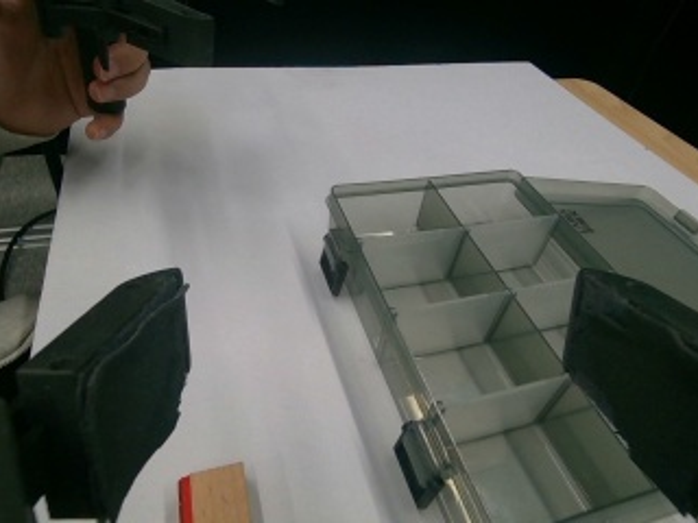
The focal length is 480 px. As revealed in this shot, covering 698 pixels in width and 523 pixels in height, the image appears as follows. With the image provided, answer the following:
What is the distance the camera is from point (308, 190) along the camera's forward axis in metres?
0.343

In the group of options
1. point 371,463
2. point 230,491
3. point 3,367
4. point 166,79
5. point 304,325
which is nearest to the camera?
point 230,491

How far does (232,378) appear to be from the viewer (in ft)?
0.744

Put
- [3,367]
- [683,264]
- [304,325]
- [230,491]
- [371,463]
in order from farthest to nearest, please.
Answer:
[683,264], [3,367], [304,325], [371,463], [230,491]

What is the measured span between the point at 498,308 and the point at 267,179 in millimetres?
193

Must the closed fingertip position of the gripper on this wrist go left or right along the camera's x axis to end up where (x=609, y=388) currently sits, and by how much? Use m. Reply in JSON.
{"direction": "right", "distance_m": 0.039}

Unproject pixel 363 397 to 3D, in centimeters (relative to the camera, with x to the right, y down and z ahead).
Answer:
(0.7, 6.5, 22.8)

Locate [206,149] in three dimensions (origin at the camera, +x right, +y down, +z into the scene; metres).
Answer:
(-0.111, -0.088, 0.366)

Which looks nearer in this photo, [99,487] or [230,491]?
[99,487]

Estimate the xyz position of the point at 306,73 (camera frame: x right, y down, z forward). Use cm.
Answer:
(-4.4, -19.5, 48.8)

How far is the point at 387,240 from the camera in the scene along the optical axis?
251 millimetres

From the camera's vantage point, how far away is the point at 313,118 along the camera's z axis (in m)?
0.420

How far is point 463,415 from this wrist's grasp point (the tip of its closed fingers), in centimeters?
10.6

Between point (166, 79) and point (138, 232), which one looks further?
point (166, 79)

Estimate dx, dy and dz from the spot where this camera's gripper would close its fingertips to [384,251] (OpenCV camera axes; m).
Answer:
(0.013, -0.012, 0.143)

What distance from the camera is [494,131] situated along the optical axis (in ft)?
1.457

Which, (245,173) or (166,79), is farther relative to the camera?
(166,79)

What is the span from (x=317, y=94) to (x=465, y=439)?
35.1 centimetres

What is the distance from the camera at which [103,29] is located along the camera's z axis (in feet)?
0.674

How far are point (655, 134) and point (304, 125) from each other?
1.274 feet

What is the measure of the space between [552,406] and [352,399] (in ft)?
0.297

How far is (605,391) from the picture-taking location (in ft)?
0.276

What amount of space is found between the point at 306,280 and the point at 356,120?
0.670ft

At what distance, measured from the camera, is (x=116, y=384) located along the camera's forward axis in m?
0.065

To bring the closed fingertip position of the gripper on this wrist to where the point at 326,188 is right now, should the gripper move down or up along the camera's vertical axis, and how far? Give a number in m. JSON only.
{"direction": "up", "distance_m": 0.060}

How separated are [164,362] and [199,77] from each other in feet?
1.436

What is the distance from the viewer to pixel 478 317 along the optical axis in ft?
0.777
